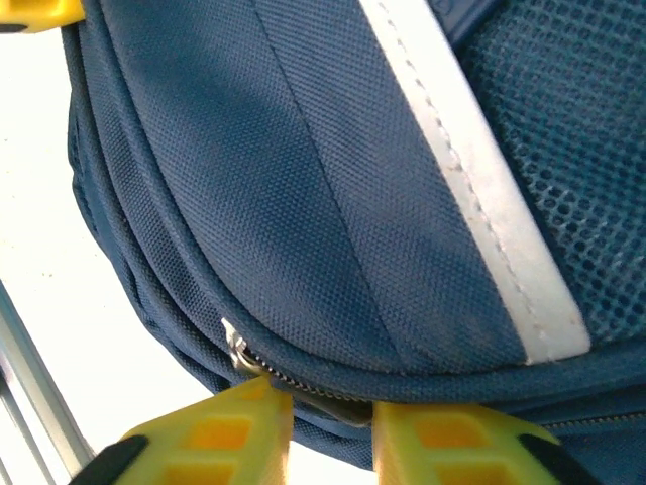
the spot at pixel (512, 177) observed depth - 61 mm
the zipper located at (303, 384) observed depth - 74 mm
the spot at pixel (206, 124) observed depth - 80 mm
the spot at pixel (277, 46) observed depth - 80 mm
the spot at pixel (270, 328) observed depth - 73 mm
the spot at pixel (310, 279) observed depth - 71 mm
